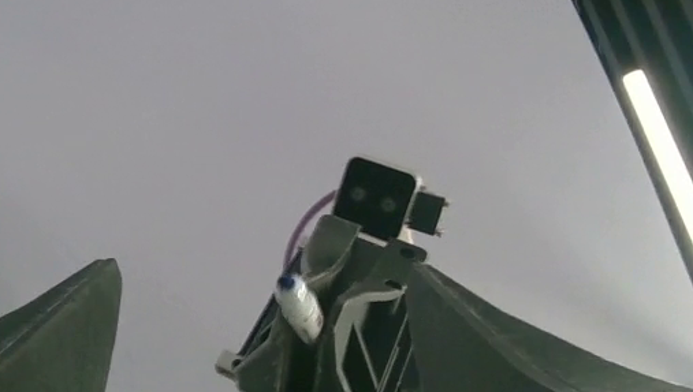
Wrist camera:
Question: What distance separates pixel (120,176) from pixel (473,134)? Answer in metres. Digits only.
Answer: 0.509

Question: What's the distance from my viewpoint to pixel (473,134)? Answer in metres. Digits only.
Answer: 0.881

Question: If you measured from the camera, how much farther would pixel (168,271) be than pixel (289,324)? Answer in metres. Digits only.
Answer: 0.593

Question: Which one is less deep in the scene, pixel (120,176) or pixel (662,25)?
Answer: pixel (120,176)

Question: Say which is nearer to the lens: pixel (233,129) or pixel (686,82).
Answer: pixel (233,129)

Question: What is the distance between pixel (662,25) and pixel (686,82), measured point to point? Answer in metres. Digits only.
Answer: 0.225

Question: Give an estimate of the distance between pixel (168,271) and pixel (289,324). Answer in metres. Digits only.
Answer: 0.638

